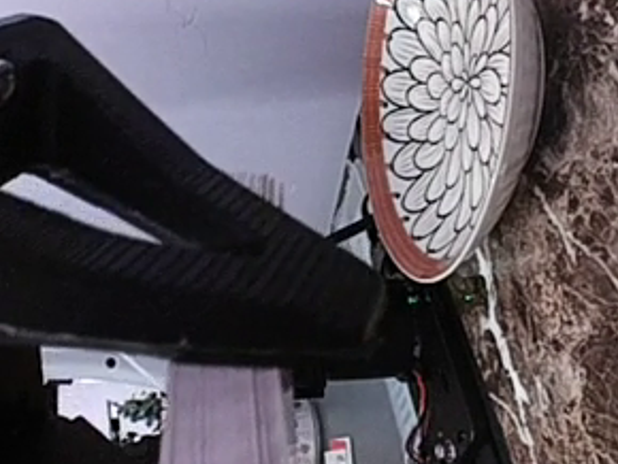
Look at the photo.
depth of the point at column 273, row 228
No need to be exact. Use a full sentence. Along the camera's viewing axis, the point at column 273, row 228 is 9 centimetres out.
Tell me how far into the scene the point at column 514, row 164 sits, measured from the camera. No need to be exact. Use a full sentence. The point at column 514, row 164 is at a depth of 29 centimetres.
Which is nearer to the camera, would you say: the point at column 589, row 396 or the point at column 128, row 184? Use a full sentence. Between the point at column 589, row 396 and the point at column 128, row 184, the one that comes first in depth is the point at column 128, row 184.
